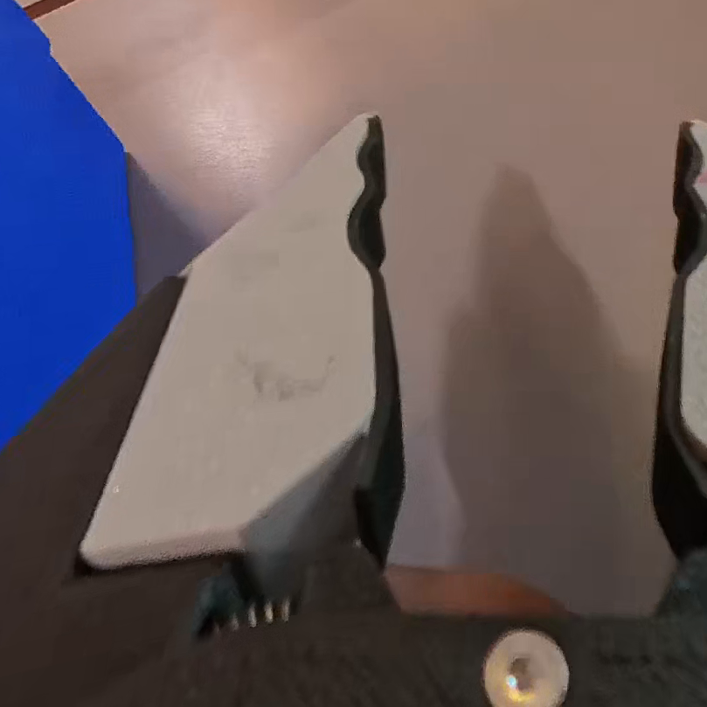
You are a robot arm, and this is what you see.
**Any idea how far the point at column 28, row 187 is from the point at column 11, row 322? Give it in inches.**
2.0 in

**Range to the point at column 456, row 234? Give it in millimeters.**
223 mm

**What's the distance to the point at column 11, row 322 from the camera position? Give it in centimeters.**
18.5 cm

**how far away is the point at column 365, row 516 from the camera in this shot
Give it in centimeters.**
8.1 cm

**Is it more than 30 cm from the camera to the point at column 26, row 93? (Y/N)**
N

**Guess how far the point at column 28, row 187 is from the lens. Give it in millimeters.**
216 mm

